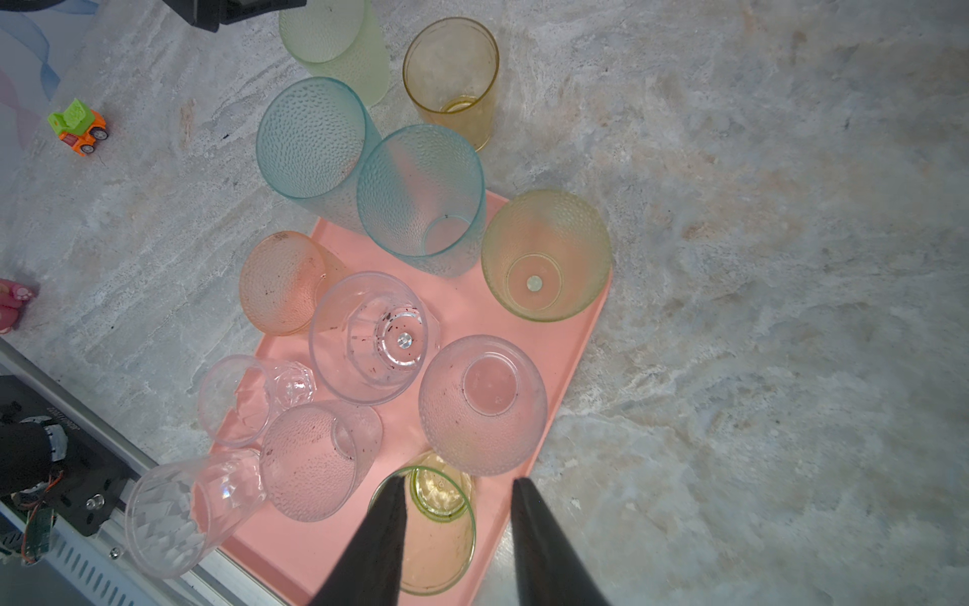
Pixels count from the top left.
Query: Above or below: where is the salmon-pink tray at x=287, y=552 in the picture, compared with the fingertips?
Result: Below.
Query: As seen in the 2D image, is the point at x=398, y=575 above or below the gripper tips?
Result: Below.
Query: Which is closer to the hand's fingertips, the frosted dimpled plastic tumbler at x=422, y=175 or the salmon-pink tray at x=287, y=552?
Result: The frosted dimpled plastic tumbler.
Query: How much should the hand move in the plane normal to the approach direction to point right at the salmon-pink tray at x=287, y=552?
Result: Left: 15.4 cm, then down: 24.3 cm.
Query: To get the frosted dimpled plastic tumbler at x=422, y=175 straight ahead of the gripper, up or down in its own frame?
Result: Up.
